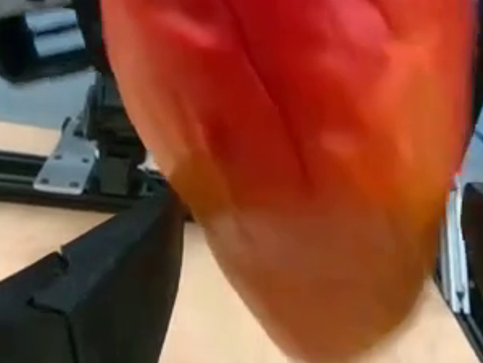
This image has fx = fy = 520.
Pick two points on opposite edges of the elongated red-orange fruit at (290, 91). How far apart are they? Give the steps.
Real span ≈ 5.5 cm
Opposite edges: (123, 91), (469, 91)
Span in pixels = 469 - 123 = 346 px
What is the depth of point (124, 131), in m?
0.562
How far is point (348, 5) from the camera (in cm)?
6.7
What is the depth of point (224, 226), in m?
0.086
